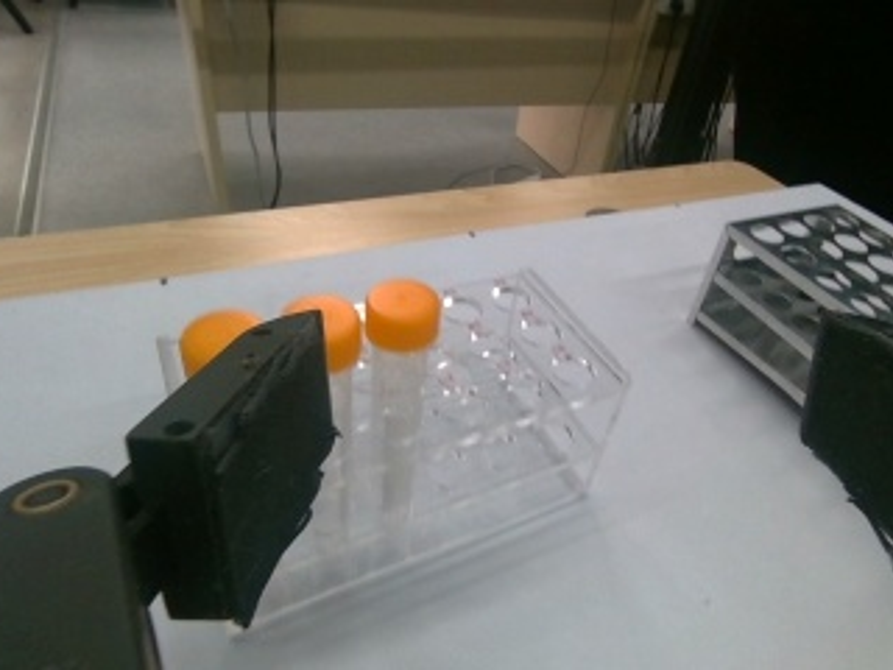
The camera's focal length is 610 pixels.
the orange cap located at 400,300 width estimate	0.8 in
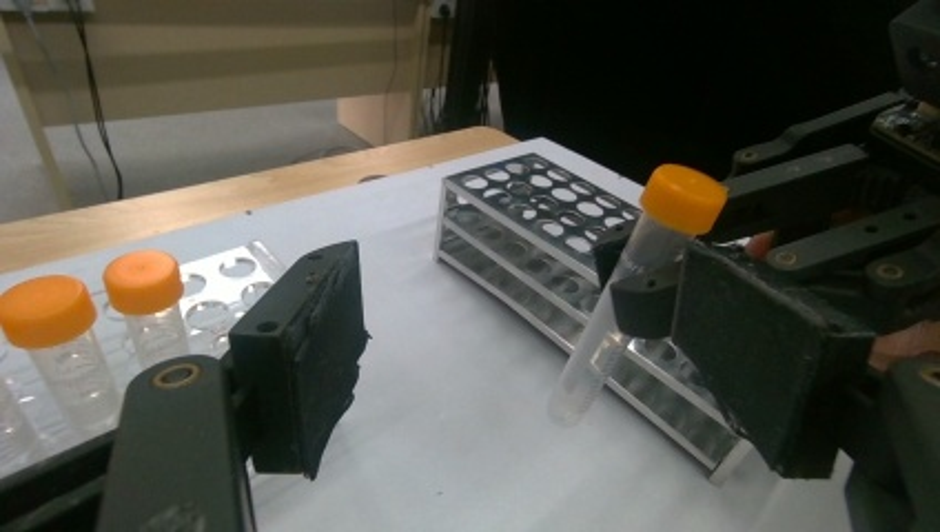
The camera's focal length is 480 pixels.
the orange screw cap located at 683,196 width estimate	0.8 in
